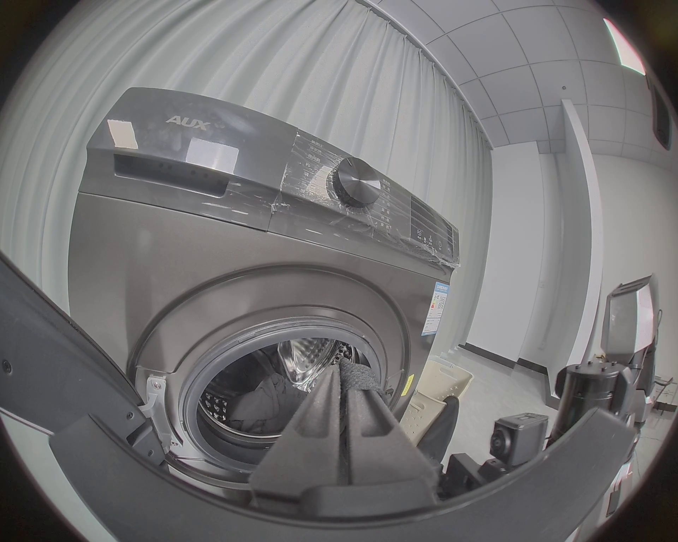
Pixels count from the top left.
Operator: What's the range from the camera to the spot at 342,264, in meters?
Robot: It's about 0.218 m away.
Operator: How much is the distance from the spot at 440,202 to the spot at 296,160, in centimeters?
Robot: About 133.7 cm, straight-line.
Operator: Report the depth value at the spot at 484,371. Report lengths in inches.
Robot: Its depth is about 52.9 in.
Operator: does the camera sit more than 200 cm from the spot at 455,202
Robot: No
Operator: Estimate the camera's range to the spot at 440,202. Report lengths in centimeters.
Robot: 118.6 cm.
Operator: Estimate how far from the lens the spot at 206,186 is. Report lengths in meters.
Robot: Close to 0.135 m.
